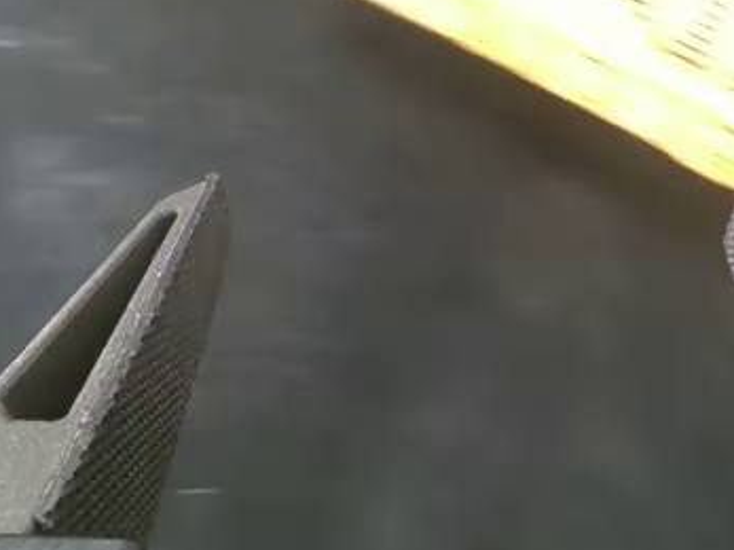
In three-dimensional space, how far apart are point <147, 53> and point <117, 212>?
80 millimeters
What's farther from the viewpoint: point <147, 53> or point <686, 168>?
point <147, 53>
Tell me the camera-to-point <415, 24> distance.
303 millimeters
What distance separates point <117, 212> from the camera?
338 millimeters
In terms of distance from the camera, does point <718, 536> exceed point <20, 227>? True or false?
false
